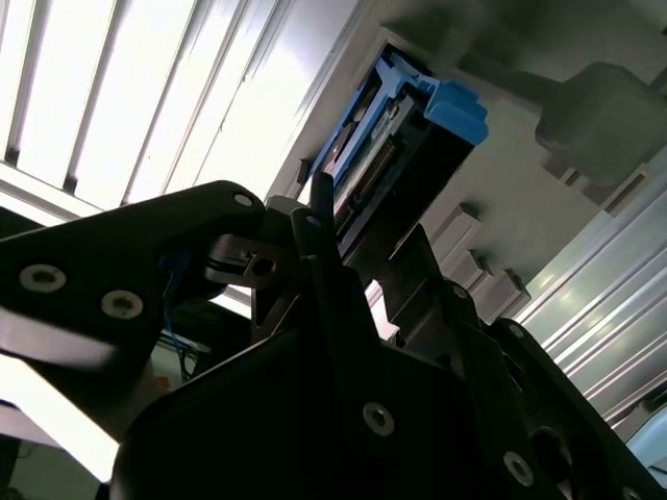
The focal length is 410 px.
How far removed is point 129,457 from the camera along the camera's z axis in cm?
5.2

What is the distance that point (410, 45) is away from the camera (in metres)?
0.22

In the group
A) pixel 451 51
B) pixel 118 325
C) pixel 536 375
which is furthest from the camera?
pixel 451 51

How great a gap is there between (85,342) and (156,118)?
0.24 m

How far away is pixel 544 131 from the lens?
5.18 inches

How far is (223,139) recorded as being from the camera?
27.3 cm

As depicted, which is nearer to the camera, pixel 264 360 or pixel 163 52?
pixel 264 360

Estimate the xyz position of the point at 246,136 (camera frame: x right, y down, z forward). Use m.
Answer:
(-0.057, -0.073, 0.272)

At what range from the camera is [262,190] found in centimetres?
29.1

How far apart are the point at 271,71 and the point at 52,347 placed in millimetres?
226

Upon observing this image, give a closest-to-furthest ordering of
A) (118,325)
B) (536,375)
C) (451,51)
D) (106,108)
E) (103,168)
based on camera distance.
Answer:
1. (118,325)
2. (536,375)
3. (451,51)
4. (106,108)
5. (103,168)

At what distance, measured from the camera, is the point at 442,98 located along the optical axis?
10.4cm

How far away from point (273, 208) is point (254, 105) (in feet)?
0.54

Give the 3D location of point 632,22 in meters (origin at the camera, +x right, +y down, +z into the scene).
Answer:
(0.169, -0.127, 0.230)

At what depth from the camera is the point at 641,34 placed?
23.3cm

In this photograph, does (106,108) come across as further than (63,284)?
Yes

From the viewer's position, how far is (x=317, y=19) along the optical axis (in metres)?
0.24

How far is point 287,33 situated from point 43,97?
16.3 centimetres

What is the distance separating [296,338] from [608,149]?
11.2 cm

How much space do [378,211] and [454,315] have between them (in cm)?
3.8

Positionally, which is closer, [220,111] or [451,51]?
[451,51]

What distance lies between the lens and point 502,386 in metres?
0.09

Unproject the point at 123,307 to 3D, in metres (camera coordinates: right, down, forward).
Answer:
(-0.034, 0.010, 0.066)
